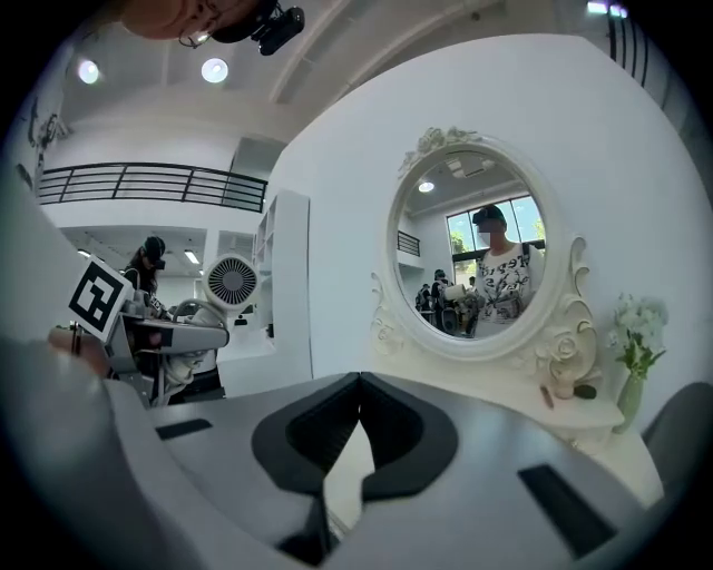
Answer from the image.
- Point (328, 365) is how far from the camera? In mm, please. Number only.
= 973
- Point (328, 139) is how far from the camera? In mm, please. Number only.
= 1074
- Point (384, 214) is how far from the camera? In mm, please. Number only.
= 578
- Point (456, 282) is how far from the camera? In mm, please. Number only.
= 456
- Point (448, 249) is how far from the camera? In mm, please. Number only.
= 475
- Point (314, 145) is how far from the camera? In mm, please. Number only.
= 1273
